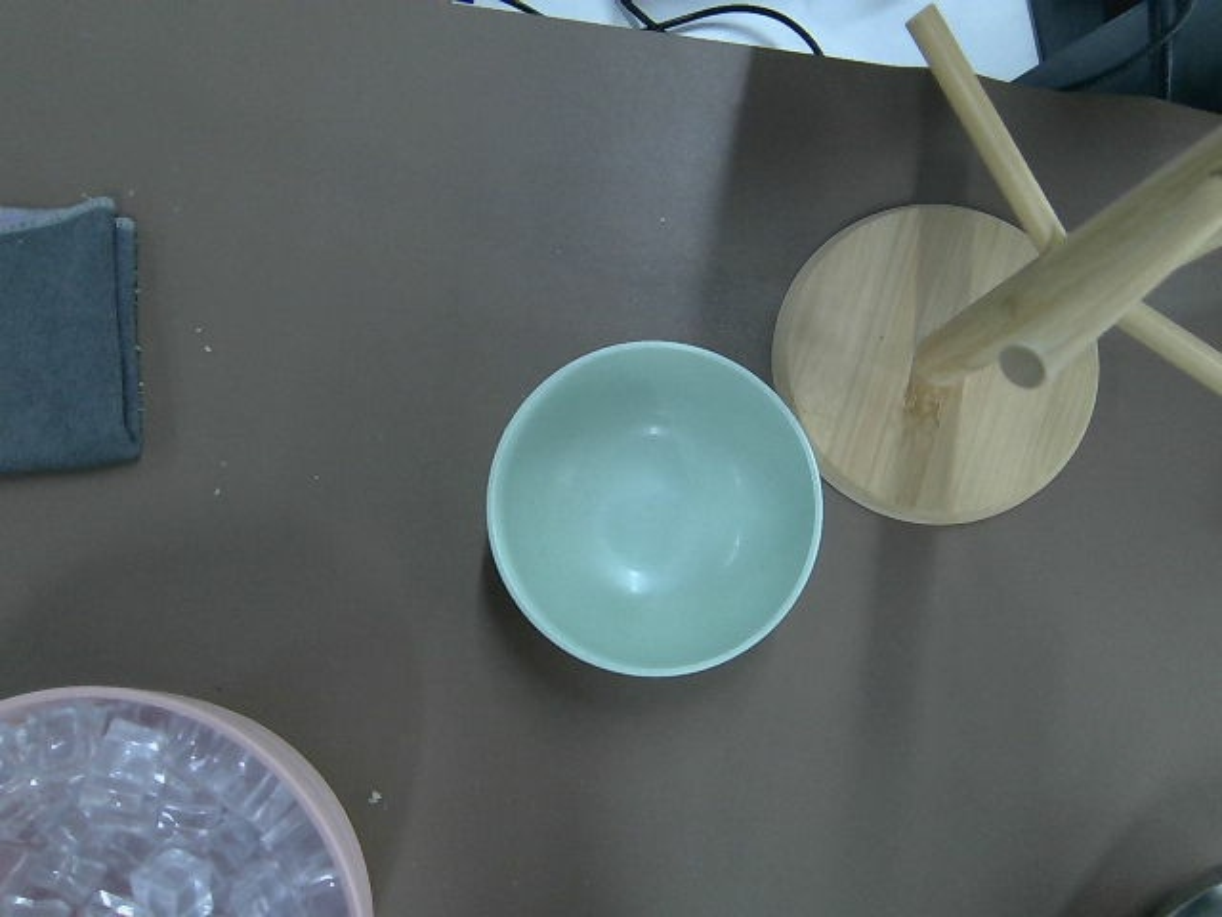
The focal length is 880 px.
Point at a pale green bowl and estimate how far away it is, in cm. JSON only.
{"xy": [655, 495], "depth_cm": 40.2}
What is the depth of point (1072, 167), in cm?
43.0
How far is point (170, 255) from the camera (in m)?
0.425
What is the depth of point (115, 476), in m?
0.412
